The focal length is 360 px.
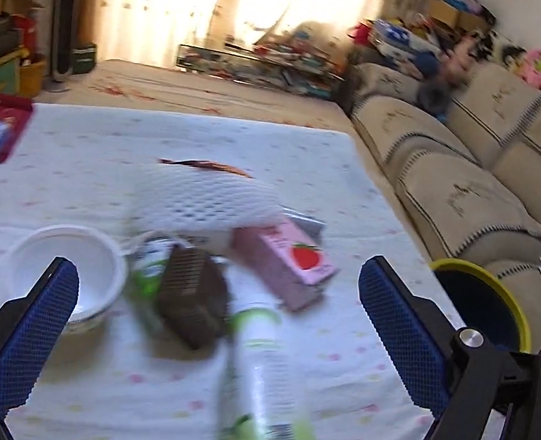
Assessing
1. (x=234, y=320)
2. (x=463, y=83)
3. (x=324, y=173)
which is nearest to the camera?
(x=234, y=320)

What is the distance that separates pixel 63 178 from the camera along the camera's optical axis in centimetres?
37.2

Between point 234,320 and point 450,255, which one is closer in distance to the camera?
point 234,320

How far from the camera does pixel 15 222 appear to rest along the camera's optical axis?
11.77 inches

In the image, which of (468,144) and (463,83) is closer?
(468,144)

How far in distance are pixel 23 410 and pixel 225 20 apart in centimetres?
293.7

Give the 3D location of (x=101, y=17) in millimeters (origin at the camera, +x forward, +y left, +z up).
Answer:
(2311, 1345, 1623)

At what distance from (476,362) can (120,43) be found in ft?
10.122

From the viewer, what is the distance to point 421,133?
1710 millimetres

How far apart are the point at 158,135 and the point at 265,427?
0.421 metres

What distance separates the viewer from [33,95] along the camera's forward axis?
186.4cm

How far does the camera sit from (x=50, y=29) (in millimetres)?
1843

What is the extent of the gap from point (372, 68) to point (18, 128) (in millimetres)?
2232

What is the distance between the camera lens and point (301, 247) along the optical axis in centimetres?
34.5

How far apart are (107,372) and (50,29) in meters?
2.542

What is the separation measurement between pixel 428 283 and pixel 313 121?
75.23 inches

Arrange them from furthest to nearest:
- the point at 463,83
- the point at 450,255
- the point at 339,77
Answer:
the point at 339,77 → the point at 463,83 → the point at 450,255

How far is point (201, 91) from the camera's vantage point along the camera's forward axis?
2136mm

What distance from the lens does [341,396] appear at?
274mm

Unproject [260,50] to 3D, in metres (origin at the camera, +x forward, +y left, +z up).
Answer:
(2.574, 0.052, 1.314)

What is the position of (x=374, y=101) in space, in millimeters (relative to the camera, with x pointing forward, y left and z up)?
(2057, -661, 705)

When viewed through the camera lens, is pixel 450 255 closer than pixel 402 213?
Yes

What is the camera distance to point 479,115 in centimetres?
185.2
